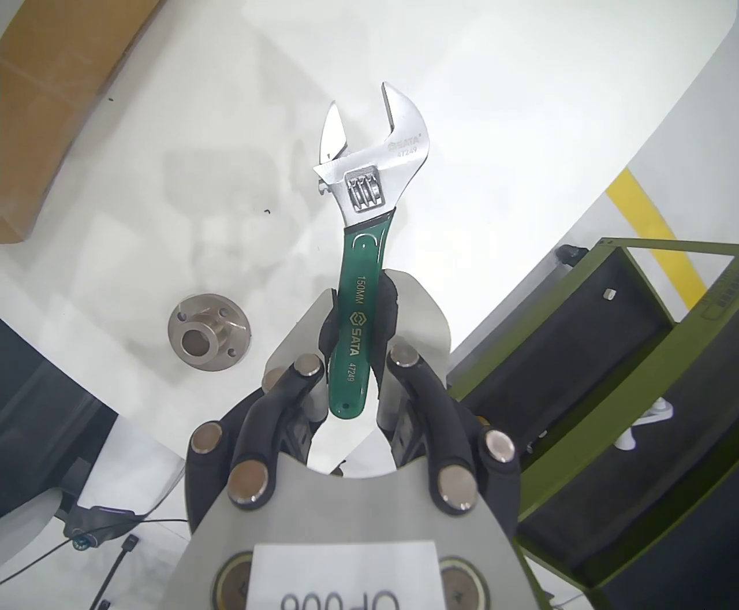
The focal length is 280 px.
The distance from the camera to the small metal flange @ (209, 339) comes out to 181 mm.
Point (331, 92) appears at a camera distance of 168 mm.
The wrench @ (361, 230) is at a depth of 108 mm.
